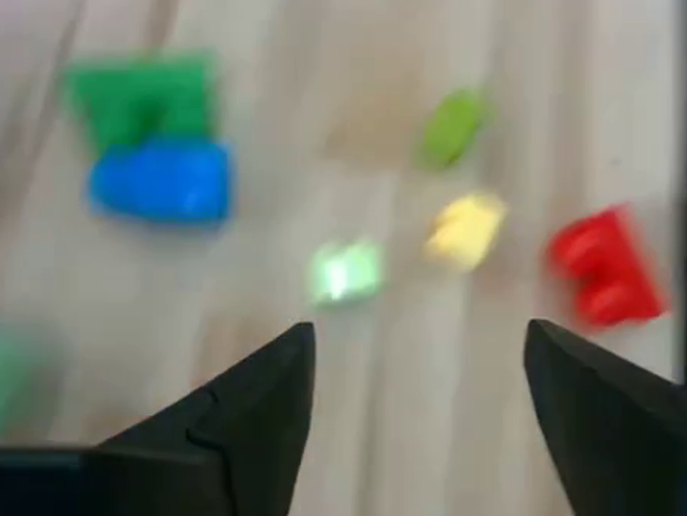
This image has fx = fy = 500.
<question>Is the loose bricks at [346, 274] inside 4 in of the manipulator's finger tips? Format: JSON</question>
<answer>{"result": false}</answer>
